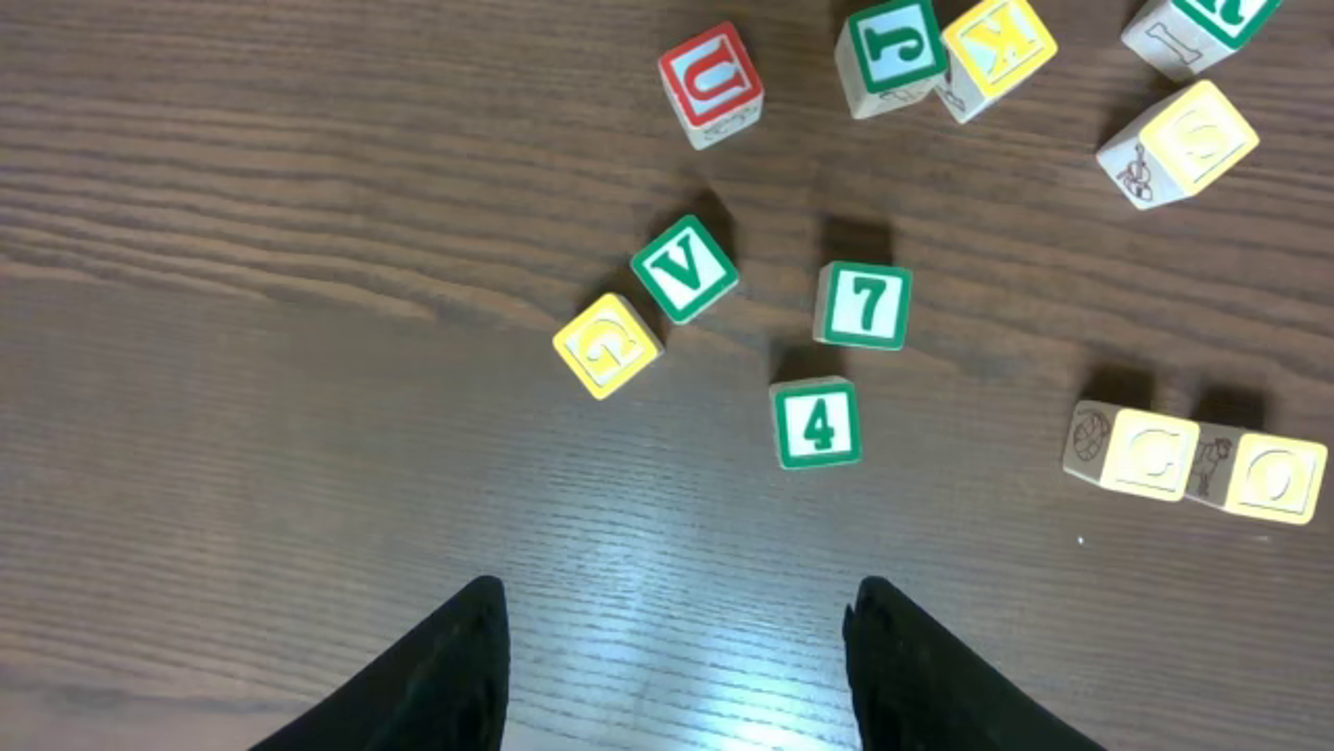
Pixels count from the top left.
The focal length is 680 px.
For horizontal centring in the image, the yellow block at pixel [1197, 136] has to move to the left.
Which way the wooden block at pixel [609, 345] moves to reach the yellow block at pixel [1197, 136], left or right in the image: right.
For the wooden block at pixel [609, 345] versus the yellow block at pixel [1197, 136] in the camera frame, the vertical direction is down.
